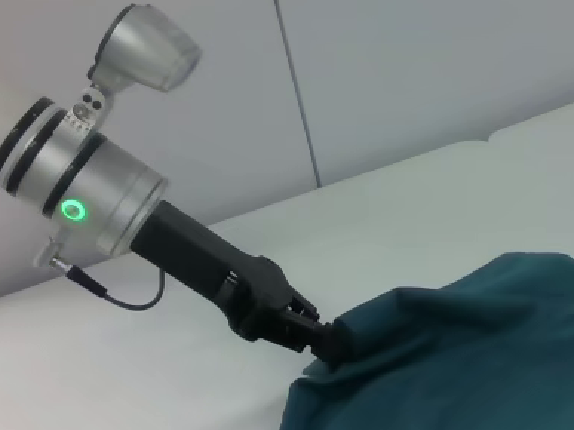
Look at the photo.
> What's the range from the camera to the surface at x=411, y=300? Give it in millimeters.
Around 571 millimeters.
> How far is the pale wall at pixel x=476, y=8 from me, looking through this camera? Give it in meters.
Around 0.901 meters.
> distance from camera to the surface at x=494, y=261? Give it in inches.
Around 25.9 inches.
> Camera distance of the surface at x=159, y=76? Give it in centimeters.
Around 50.9 centimeters.
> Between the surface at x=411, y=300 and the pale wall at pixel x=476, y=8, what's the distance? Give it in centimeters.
Around 43.7 centimeters.
